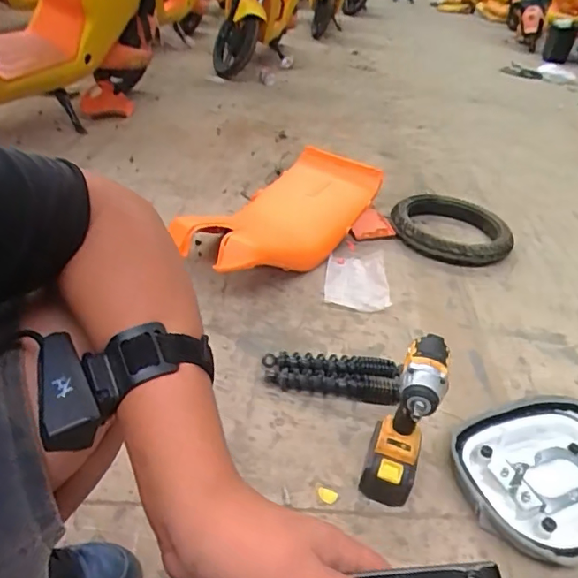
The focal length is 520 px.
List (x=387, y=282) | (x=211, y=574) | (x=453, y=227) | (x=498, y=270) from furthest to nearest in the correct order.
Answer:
(x=453, y=227) > (x=498, y=270) > (x=387, y=282) > (x=211, y=574)

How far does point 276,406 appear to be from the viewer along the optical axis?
0.972 m

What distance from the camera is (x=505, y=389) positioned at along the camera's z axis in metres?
1.102

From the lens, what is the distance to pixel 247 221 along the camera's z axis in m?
1.455

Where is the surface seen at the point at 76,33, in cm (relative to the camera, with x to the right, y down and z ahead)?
(-71.9, -86.6, 176.7)

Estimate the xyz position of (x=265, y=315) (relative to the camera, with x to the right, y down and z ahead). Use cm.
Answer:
(-5.3, 5.9, 119.0)

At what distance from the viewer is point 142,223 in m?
0.369

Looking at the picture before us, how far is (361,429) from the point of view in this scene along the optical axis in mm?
955

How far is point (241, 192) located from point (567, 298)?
99.1cm

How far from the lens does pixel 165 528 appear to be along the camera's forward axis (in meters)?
0.287

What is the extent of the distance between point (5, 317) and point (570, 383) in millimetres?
1124

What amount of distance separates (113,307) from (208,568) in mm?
176

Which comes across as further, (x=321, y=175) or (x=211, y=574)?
(x=321, y=175)

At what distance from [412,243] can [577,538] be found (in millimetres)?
877

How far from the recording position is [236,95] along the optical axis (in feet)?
7.771

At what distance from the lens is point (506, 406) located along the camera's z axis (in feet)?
3.292

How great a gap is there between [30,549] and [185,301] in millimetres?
223

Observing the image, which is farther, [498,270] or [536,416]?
[498,270]

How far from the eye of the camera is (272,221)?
1460 mm

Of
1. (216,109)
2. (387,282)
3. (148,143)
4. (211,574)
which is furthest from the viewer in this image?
(216,109)

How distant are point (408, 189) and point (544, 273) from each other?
1.722 feet

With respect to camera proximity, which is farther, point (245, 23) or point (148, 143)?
point (245, 23)

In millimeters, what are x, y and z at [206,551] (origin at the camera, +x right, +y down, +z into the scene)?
(-42, 135, 267)
